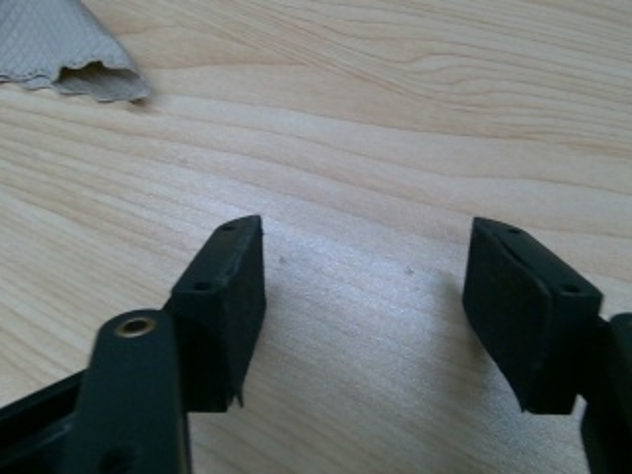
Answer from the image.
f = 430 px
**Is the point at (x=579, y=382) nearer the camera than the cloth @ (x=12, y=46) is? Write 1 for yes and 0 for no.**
1

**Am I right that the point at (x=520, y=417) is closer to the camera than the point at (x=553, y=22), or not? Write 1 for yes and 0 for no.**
1

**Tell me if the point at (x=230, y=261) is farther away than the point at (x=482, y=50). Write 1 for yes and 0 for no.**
0

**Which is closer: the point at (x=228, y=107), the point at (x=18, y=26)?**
Looks like the point at (x=228, y=107).

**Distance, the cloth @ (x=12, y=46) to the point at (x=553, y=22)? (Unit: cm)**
My estimate is 20.3 cm.

